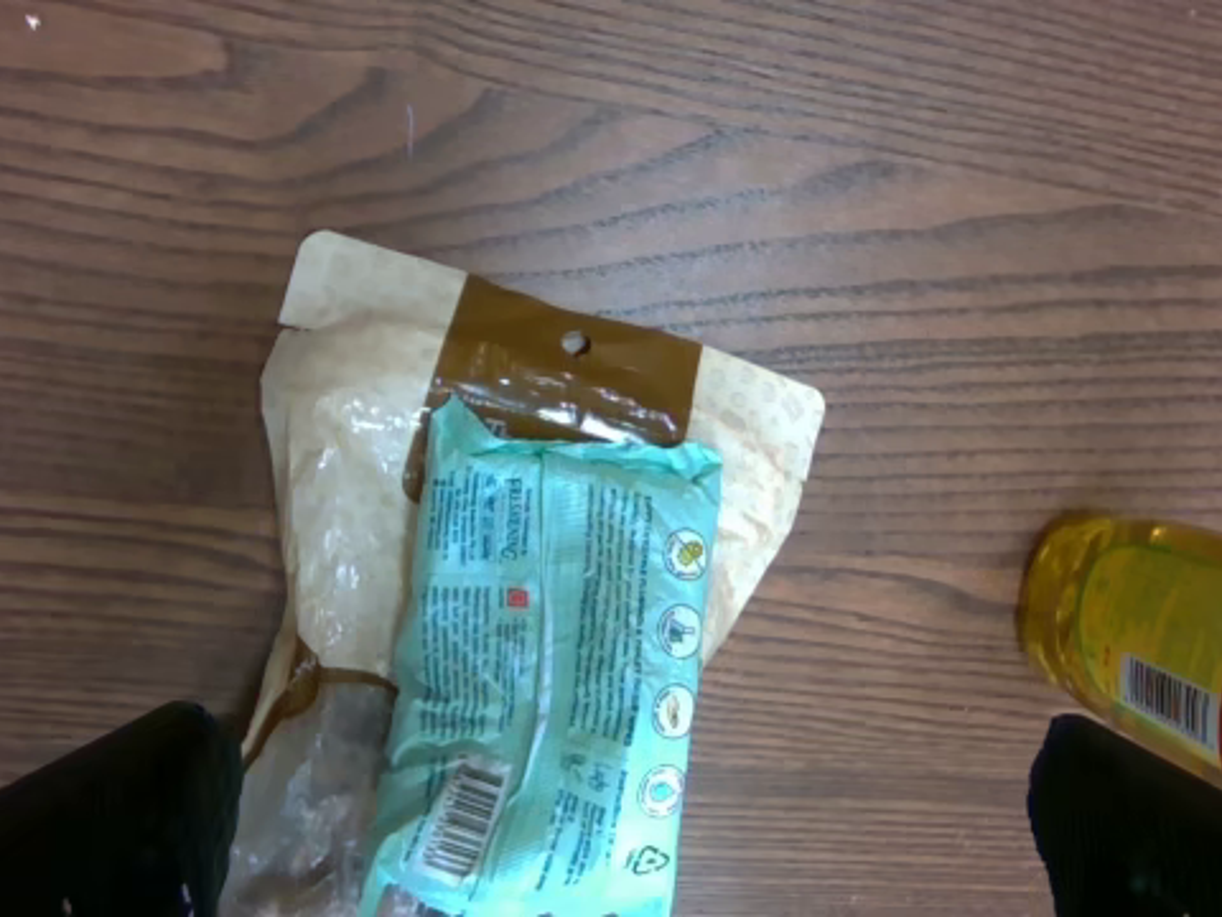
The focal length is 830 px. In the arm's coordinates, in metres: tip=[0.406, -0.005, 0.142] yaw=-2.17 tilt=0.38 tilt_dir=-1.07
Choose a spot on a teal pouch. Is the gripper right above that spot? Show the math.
Teal pouch: pixel (566, 526)
Going straight down, the gripper lands at: (541, 546)
Offset right in the picture ≈ 0.006 m
Offset up in the picture ≈ 0.004 m
Picture right, in the arm's axes = (cos(yaw), sin(yaw)) = (cos(-2.17), sin(-2.17)) = (-0.564, -0.826)
Picture up, in the arm's axes = (-sin(yaw), cos(yaw)) = (0.826, -0.564)
Move = offset right × picture right + offset up × picture up = 0.006 × (-0.564, -0.826) + 0.004 × (0.826, -0.564) = (0.000, -0.007) m
Target = tip + move = (0.406, -0.005) + (0.000, -0.007) = (0.406, -0.012) m
Length of the move = √(0.000² + (-0.007)²) = 0.007 m
Lined up (within 0.02 m)? 0.007 < 0.02, so yes
